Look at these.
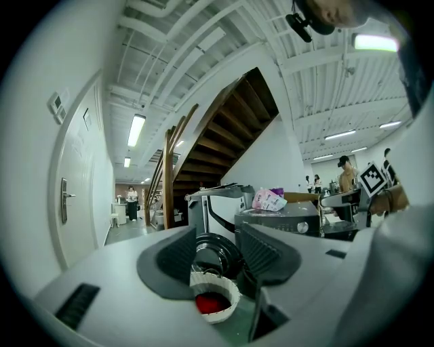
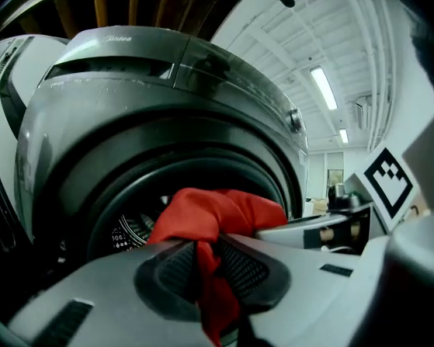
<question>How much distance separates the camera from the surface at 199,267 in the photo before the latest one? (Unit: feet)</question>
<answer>From where the picture was taken, the surface at 199,267 in the photo before the latest one is about 2.1 ft away.</answer>
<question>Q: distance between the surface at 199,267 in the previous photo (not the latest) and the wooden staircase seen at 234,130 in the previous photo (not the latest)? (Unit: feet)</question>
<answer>The distance of the surface at 199,267 in the previous photo (not the latest) from the wooden staircase seen at 234,130 in the previous photo (not the latest) is about 6.3 ft.</answer>
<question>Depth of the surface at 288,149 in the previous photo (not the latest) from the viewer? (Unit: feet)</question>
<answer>The depth of the surface at 288,149 in the previous photo (not the latest) is 5.6 ft.</answer>
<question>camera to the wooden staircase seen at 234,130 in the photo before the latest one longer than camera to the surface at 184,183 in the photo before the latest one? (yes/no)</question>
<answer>No.</answer>
